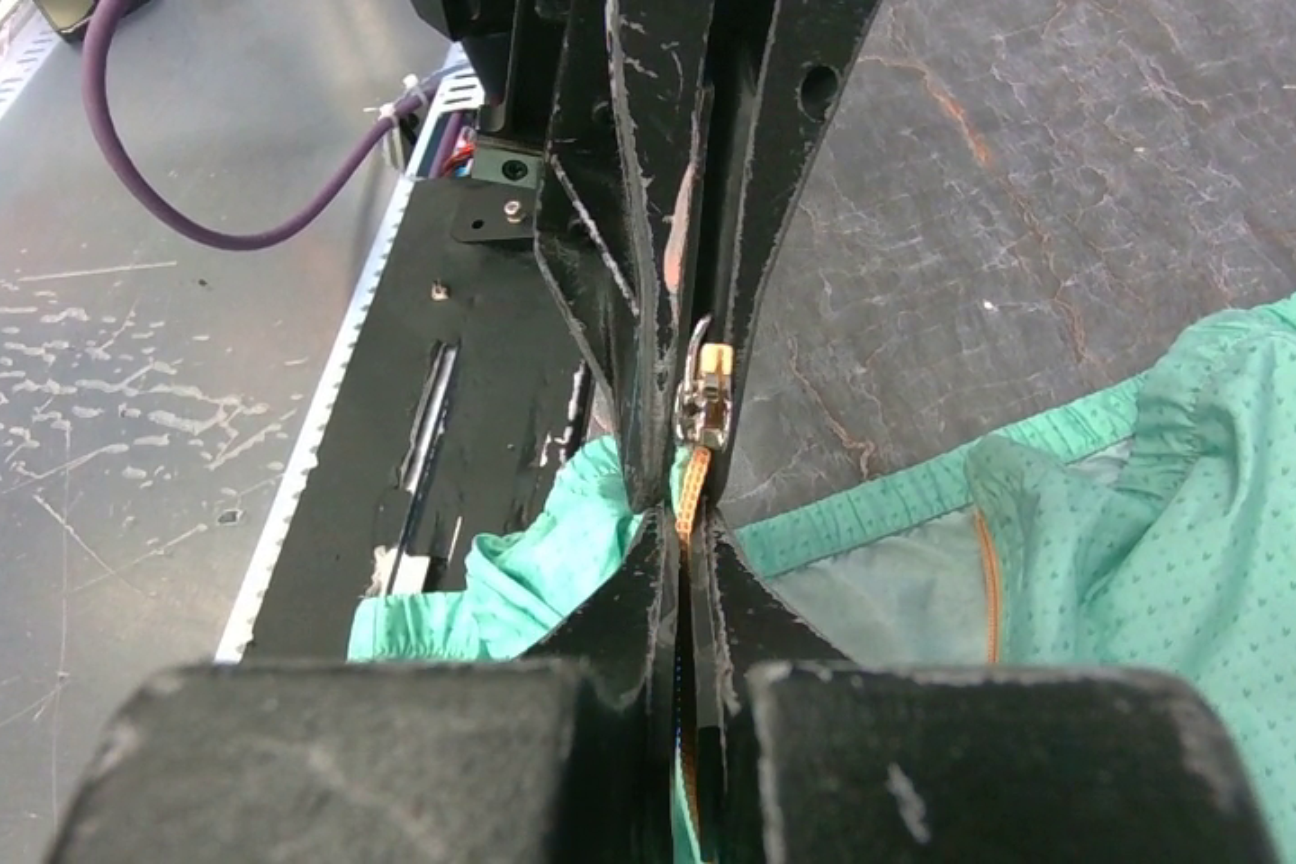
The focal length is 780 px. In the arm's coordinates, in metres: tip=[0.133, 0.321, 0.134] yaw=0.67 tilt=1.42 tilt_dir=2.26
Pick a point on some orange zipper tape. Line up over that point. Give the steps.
Orange zipper tape: at (692, 486)
Spot straight below the gripper: (688, 522)
Offset right in the image ≈ 0.004 m
Offset up in the image ≈ 0.000 m
Image right, in the arm's axes = (cos(yaw), sin(yaw)) = (cos(0.67), sin(0.67)) = (0.784, 0.621)
Image up, in the arm's axes = (-sin(yaw), cos(yaw)) = (-0.621, 0.784)
Move = offset right × image right + offset up × image up = 0.004 × (0.784, 0.621) + 0.000 × (-0.621, 0.784) = (0.003, 0.002) m
Target = tip + move = (0.133, 0.321) + (0.003, 0.002) = (0.136, 0.323) m
Length of the move = √(0.003² + 0.002²) = 0.004 m
Lined up before moving (within 0.02 m)? 0.004 < 0.02, so yes
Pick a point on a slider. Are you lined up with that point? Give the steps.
Slider: at (708, 400)
Spot straight below the gripper: (688, 522)
Offset right in the image ≈ 0.008 m
Offset up in the image ≈ 0.010 m
Image right, in the arm's axes = (cos(yaw), sin(yaw)) = (cos(0.67), sin(0.67)) = (0.784, 0.621)
Image up, in the arm's axes = (-sin(yaw), cos(yaw)) = (-0.621, 0.784)
Move = offset right × image right + offset up × image up = 0.008 × (0.784, 0.621) + 0.010 × (-0.621, 0.784) = (0.000, 0.013) m
Target = tip + move = (0.133, 0.321) + (0.000, 0.013) = (0.133, 0.334) m
Length of the move = √(0.000² + 0.013²) = 0.013 m
Lined up (within 0.02 m)? 0.013 < 0.02, so yes
